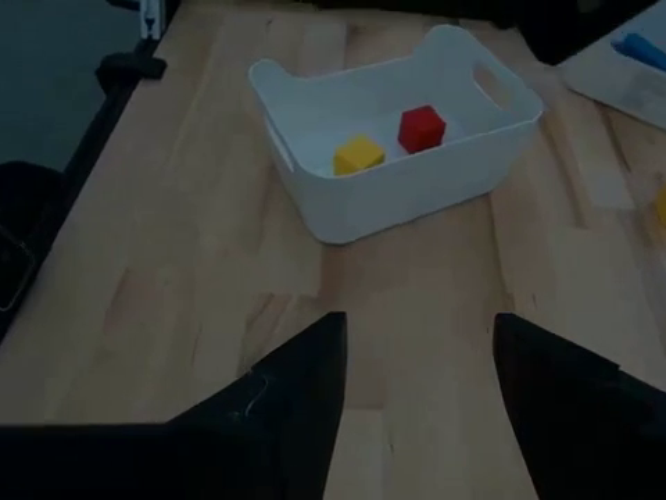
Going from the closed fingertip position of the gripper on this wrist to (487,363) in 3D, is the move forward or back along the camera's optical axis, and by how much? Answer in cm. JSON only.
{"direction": "forward", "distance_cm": 18.6}

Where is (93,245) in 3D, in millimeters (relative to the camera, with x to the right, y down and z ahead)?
(-174, -4, 348)

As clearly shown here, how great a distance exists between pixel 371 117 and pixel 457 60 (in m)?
0.092

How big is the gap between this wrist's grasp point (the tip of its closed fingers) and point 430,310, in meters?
0.216

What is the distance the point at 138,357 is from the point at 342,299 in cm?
13.6

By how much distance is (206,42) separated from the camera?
508 millimetres

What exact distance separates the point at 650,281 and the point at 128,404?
1.253 feet

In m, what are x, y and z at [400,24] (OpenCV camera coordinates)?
(0.083, -0.275, 0.543)

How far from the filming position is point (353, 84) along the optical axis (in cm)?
39.3

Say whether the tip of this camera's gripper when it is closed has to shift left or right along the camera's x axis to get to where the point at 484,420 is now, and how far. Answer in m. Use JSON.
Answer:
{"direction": "right", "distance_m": 0.072}

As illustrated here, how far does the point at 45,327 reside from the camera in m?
0.311

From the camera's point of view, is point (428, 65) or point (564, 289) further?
point (428, 65)

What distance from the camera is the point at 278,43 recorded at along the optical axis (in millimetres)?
509

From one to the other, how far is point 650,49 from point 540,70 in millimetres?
113

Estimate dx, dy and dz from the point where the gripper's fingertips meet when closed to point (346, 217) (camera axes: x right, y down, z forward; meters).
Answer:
(-0.012, -0.042, 0.209)

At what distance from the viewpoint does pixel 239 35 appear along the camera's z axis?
51.7 cm

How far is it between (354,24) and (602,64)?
0.283m

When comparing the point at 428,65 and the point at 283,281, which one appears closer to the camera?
the point at 283,281

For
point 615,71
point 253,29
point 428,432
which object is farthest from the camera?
point 253,29

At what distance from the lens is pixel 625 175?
399 mm

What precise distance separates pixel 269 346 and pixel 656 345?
0.900ft

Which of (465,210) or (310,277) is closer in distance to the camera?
(310,277)

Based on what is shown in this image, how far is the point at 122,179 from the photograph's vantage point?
1.269 feet

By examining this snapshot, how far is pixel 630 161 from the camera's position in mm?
411

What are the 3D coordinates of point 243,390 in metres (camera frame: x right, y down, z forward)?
(-0.013, 0.021, 0.068)

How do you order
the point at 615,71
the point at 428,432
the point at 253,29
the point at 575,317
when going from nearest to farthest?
the point at 428,432, the point at 575,317, the point at 615,71, the point at 253,29

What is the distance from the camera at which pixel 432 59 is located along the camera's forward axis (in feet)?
1.306
